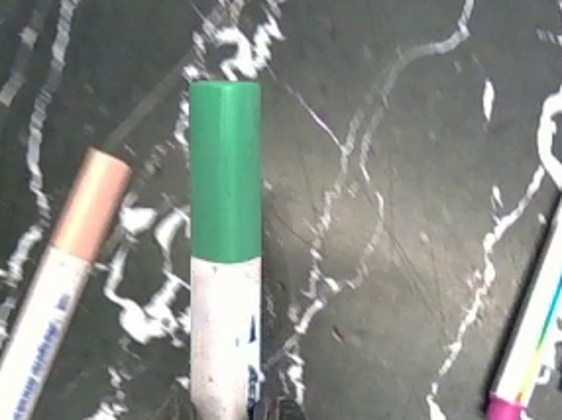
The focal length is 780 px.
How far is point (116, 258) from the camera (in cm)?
22.8
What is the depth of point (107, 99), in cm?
22.6
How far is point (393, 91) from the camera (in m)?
0.224
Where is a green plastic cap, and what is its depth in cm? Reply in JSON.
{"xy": [223, 110], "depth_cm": 12.6}
